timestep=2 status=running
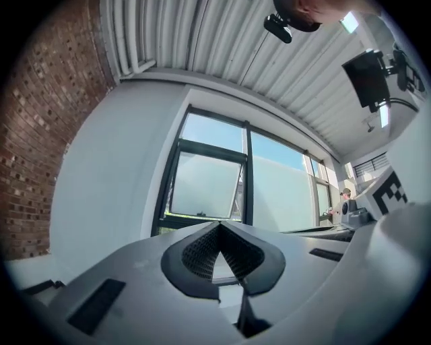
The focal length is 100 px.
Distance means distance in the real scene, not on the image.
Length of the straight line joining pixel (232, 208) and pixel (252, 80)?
1.83 m
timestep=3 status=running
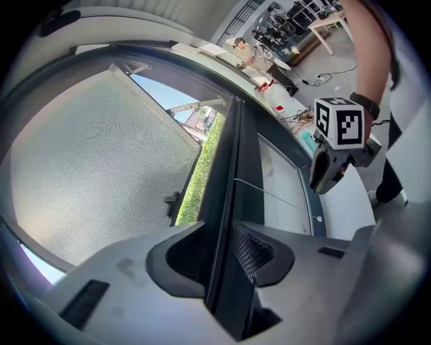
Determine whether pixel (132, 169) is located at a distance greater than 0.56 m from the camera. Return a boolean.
False
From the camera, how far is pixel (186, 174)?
0.53 m
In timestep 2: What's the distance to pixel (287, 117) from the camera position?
1.38 m
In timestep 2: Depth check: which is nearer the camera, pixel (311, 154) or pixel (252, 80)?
Pixel (252, 80)
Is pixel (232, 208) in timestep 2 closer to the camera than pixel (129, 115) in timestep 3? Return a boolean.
False
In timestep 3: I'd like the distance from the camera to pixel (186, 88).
0.38 m
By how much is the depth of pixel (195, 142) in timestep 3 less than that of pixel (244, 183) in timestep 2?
0.52 m
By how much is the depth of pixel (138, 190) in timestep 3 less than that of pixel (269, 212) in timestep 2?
0.87 m
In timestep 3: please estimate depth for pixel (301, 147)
0.54 m
